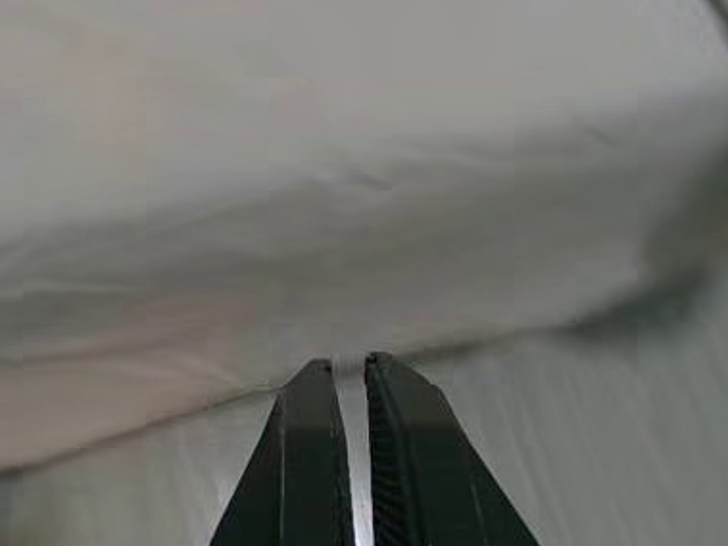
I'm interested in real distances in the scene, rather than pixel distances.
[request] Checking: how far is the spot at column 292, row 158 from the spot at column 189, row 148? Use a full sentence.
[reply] The real-world distance between the spot at column 292, row 158 and the spot at column 189, row 148 is approximately 5.5 centimeters.
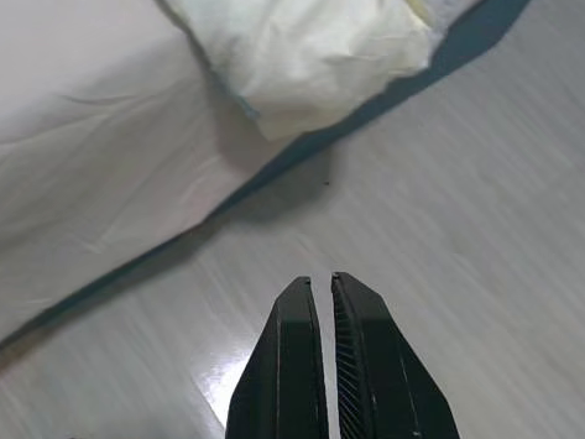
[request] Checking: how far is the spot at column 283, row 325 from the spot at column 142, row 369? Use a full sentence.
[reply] The real-world distance between the spot at column 283, row 325 and the spot at column 142, row 369 is approximately 66.5 centimeters.
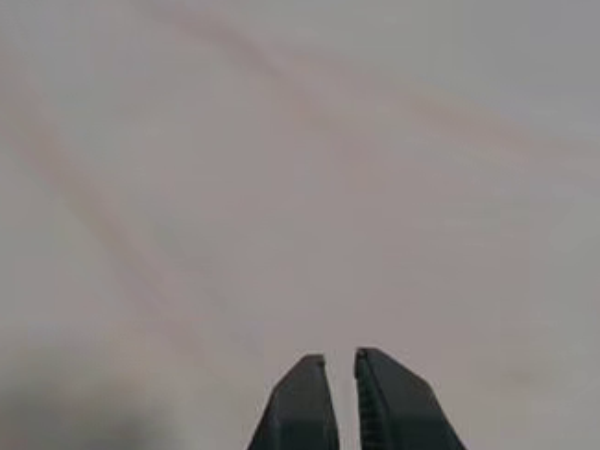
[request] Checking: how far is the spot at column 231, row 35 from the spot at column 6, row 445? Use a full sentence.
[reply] The real-world distance between the spot at column 231, row 35 and the spot at column 6, row 445 is approximately 25.4 centimeters.
